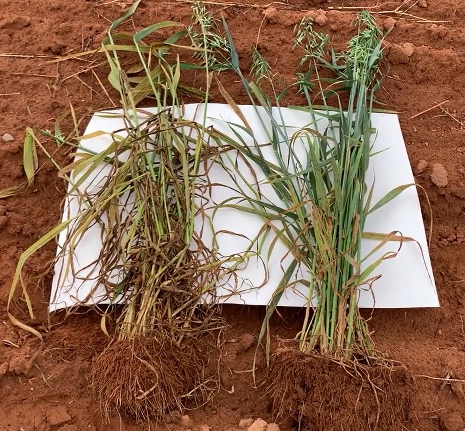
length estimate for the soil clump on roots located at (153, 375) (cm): 20
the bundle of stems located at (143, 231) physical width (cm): 38
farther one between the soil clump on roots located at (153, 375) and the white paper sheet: white paper sheet
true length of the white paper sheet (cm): 67
